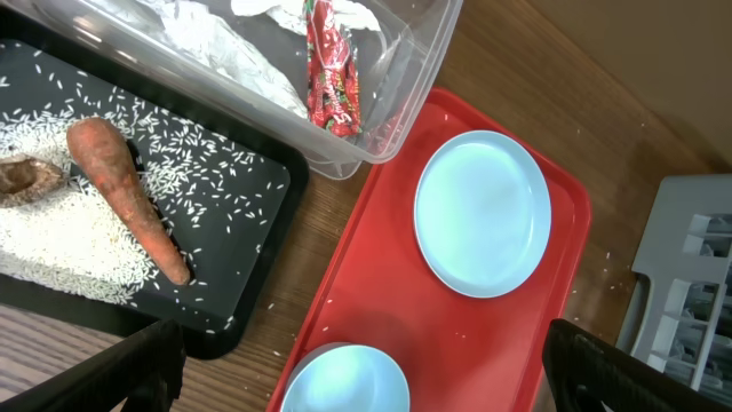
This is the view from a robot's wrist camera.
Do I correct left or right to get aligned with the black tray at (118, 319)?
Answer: left
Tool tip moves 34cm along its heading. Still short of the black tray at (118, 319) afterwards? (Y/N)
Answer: N
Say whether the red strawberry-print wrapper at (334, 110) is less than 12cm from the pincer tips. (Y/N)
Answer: N
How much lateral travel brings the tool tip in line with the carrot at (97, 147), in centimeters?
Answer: left 19.7
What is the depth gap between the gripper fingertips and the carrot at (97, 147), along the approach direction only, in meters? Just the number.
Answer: 0.191
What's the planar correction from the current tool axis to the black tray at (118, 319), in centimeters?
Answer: left 19.8 and down 13.8
